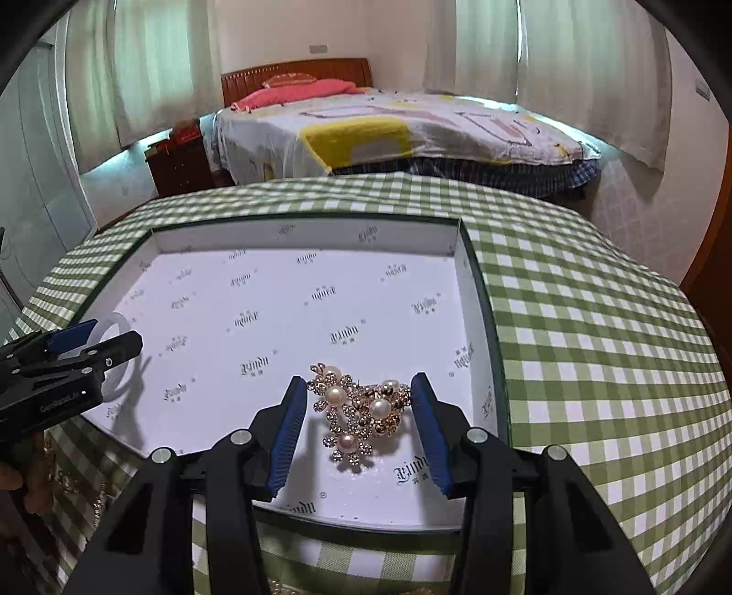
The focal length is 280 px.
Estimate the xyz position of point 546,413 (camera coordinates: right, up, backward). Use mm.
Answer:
(111, -58, -130)

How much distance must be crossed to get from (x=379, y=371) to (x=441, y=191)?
0.319m

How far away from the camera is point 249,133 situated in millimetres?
672

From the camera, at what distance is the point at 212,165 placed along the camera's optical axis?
1841 mm

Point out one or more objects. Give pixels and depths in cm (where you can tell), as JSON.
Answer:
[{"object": "checked cloth", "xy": [595, 343], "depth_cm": 15.8}, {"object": "bangle", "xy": [117, 321]}, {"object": "tray", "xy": [471, 284], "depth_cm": 17.3}]

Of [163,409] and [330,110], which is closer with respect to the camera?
[163,409]

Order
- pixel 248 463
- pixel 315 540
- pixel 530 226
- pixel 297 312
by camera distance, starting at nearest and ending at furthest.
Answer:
pixel 248 463 < pixel 315 540 < pixel 297 312 < pixel 530 226

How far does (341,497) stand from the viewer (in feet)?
0.362

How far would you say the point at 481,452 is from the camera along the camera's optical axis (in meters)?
0.066

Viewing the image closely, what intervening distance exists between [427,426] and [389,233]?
17.2cm

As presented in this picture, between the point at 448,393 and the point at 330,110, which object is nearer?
the point at 448,393

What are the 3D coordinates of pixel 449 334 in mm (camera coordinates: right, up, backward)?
(59, -13, -172)

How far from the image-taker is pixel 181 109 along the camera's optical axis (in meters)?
1.417

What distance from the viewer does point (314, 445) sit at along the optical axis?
129 mm

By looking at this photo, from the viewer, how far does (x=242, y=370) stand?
0.529 ft

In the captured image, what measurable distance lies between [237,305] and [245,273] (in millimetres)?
38

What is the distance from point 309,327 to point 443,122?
0.613 metres

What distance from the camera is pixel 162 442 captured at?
0.411 feet
